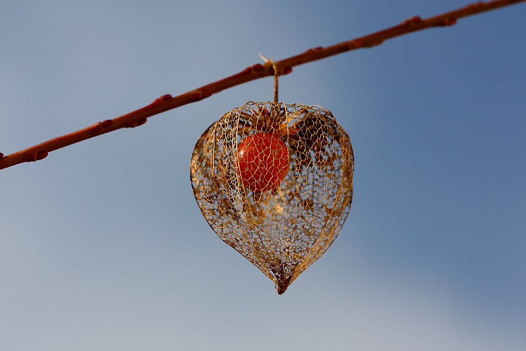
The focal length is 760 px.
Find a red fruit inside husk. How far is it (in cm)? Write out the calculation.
Location: (262, 161)
Opposite edges: (262, 132), (262, 191)
Size in pixels = 191 - 132 = 59 px
True size ≈ 1.4 cm
Depth = focal length × true size / size in pixels = 760 × 1.4 / 59 = 18.0 cm
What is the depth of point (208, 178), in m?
0.186
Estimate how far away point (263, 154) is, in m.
0.179
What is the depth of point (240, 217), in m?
0.183
